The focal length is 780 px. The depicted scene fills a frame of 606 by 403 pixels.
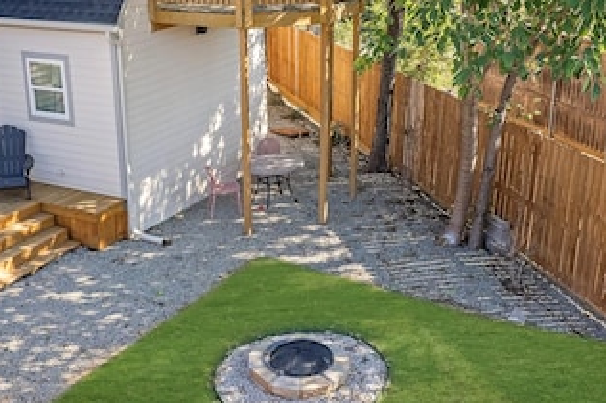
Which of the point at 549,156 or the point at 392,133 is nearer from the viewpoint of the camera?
the point at 549,156

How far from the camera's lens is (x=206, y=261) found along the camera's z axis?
11525mm

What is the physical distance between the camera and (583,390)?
7910mm

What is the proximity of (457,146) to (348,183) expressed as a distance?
260 centimetres

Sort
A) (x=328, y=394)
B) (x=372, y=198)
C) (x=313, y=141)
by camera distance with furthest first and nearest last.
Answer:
(x=313, y=141)
(x=372, y=198)
(x=328, y=394)

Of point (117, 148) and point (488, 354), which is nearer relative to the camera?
point (488, 354)

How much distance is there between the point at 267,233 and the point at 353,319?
333 centimetres

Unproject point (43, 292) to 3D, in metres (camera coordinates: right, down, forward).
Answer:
(-3.46, 1.20, 10.57)

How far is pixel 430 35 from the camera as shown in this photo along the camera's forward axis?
9.91 metres

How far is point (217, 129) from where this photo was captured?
14.3 m

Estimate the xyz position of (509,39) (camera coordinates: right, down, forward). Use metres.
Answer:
(2.41, -1.89, 8.98)

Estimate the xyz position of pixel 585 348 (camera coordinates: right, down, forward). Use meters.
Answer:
(3.17, 1.63, 8.85)

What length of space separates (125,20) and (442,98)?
17.7 ft

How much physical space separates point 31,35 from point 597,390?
940cm

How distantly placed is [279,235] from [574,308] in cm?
460

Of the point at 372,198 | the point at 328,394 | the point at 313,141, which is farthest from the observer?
the point at 313,141

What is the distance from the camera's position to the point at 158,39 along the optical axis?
12.3 meters

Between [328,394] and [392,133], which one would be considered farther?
[392,133]

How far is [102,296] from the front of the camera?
10458 millimetres

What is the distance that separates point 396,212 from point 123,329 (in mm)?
5453

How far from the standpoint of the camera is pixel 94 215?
38.1 ft

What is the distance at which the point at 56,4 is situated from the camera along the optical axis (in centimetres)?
1173

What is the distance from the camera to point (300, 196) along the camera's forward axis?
46.1 feet
